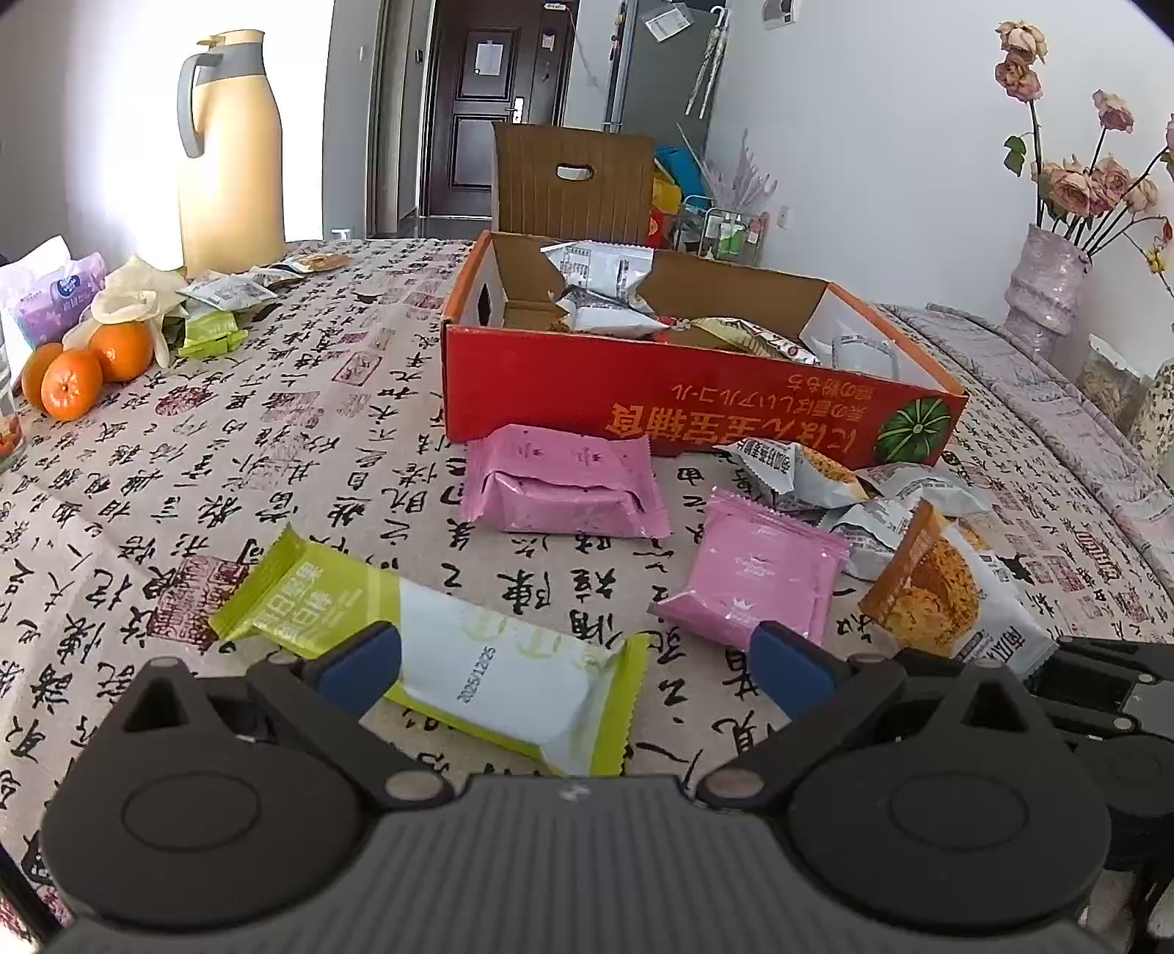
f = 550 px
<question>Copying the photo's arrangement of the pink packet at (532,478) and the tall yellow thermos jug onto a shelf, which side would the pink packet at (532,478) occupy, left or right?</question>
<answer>right</answer>
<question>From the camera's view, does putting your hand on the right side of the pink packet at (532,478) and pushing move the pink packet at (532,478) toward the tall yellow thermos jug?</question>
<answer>yes</answer>
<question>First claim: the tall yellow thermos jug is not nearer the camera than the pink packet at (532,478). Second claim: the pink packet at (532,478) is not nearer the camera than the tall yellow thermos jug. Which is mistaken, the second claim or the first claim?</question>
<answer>the second claim</answer>
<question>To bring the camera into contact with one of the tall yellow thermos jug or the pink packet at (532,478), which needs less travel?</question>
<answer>the pink packet</answer>
